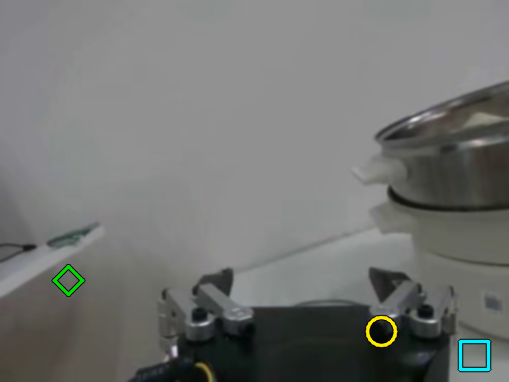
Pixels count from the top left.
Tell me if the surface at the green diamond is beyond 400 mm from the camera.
yes
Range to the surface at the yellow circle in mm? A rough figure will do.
149 mm
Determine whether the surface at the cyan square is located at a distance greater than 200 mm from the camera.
yes
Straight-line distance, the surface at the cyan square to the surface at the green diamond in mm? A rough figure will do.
816 mm
